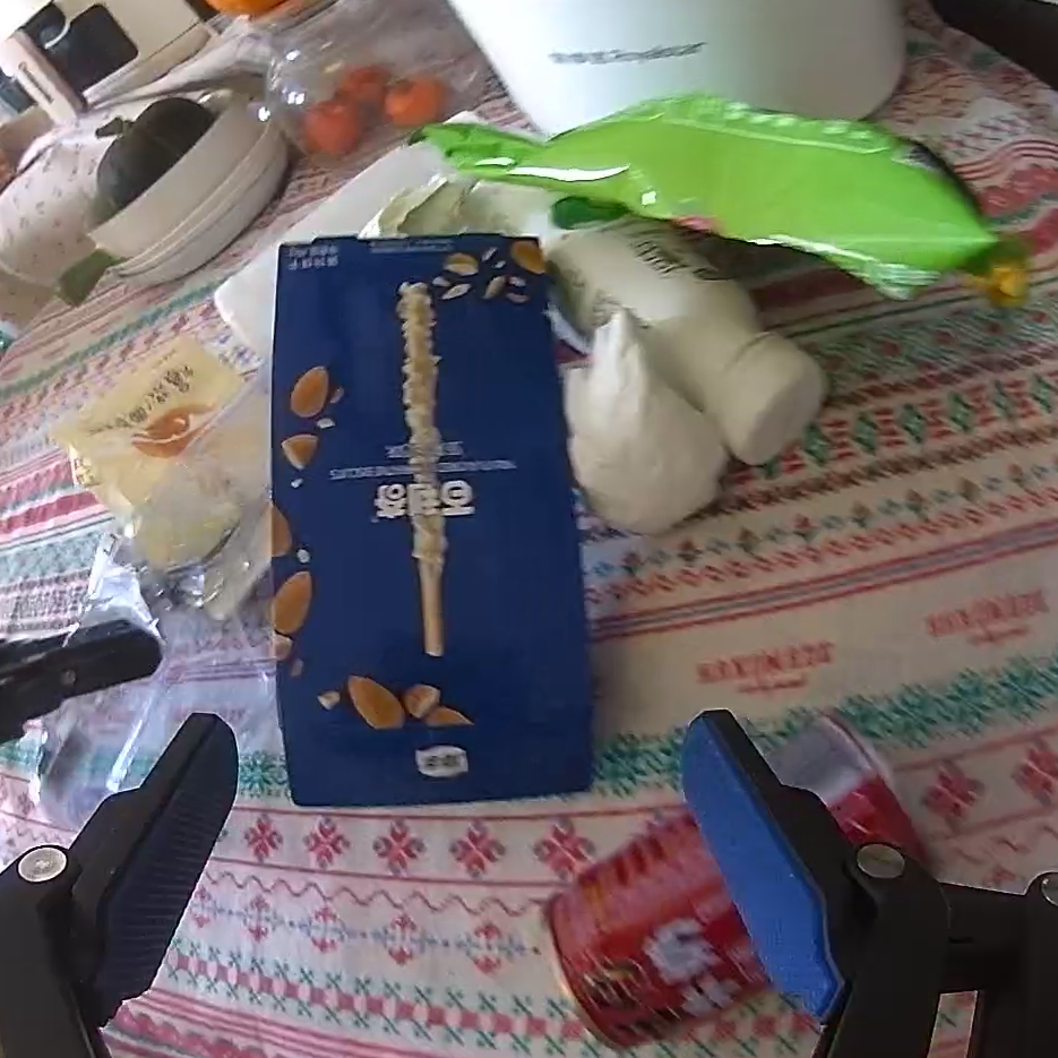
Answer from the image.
Tell me the width of the blue biscuit box in the real world. Measure in centimeters. No need to be exact. Don't use digits.
nine centimetres
please estimate depth for the blue biscuit box
Measure in centimeters. No need to be exact. Don't use digits.
twenty centimetres
